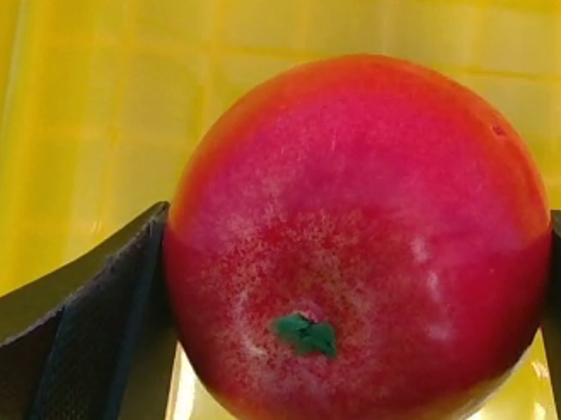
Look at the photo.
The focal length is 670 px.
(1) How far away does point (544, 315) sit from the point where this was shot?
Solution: about 0.085 metres
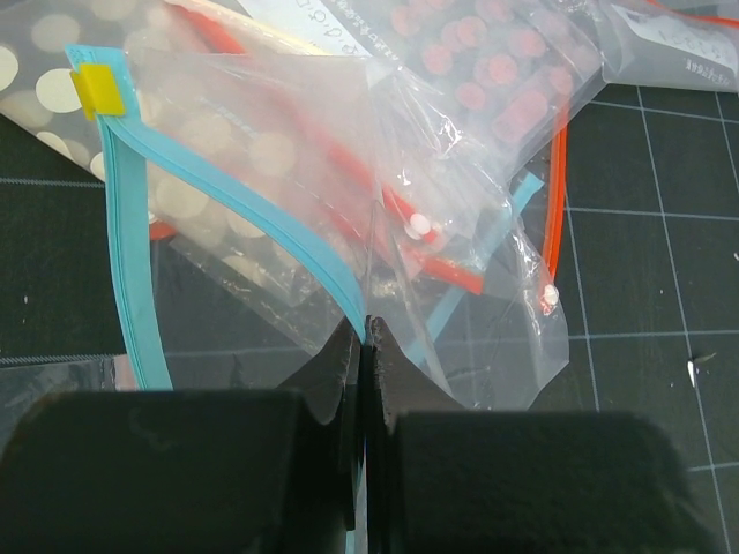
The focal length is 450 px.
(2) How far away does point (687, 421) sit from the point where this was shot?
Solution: about 0.366 metres
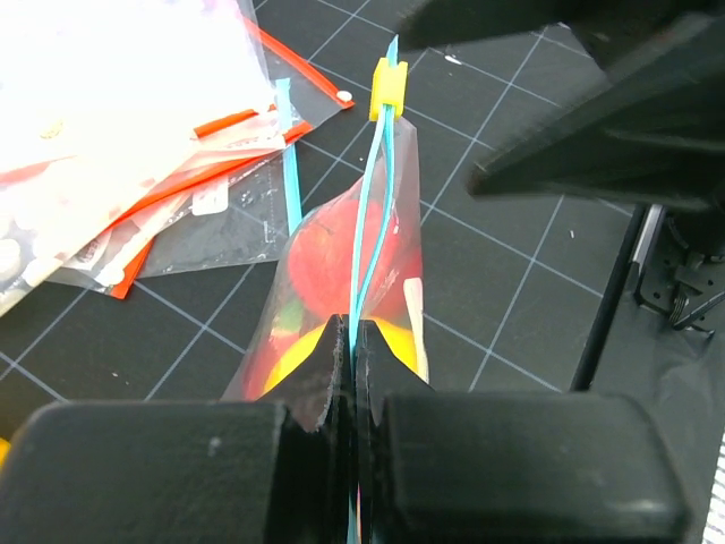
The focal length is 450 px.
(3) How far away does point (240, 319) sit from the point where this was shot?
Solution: about 0.375 metres
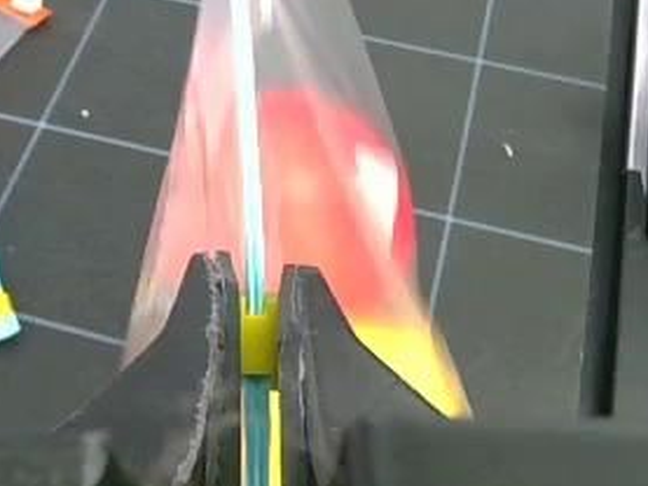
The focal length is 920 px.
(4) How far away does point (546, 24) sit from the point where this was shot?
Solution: about 0.522 metres
